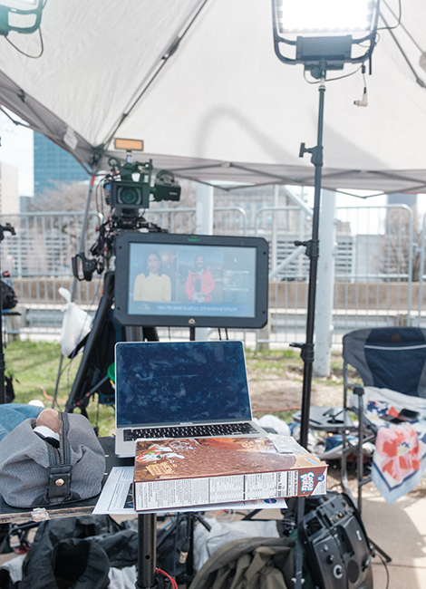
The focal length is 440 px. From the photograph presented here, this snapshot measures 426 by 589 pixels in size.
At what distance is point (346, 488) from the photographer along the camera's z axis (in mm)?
2438

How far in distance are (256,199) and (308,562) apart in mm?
18295

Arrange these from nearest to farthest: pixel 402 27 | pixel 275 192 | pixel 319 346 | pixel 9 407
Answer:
1. pixel 9 407
2. pixel 402 27
3. pixel 319 346
4. pixel 275 192

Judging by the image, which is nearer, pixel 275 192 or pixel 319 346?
pixel 319 346

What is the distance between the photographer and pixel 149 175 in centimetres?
260

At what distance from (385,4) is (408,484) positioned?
2.49 m

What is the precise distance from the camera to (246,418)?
1390mm

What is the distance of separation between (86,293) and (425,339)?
5.31 metres

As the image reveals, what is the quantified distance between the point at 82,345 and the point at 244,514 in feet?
4.65

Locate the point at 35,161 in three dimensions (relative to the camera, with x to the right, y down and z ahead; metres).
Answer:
(-12.31, -9.23, 30.56)

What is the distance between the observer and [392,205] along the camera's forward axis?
17.7 feet

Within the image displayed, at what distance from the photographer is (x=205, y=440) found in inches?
44.9

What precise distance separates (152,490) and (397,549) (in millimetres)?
1936

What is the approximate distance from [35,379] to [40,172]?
28.2m

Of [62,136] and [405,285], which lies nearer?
[62,136]

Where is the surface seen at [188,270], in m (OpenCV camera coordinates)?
(-0.08, -0.08, 1.49)

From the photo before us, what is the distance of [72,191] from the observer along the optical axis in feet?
66.5

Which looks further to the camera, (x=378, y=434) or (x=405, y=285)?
(x=405, y=285)

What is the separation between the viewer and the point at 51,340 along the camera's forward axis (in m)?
6.75

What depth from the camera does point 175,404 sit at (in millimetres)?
1365

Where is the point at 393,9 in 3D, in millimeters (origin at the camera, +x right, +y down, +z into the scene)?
(888, -1400, 2160)

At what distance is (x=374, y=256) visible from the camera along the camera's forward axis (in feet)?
18.7

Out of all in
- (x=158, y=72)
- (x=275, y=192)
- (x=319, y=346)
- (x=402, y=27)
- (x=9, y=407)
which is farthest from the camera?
(x=275, y=192)
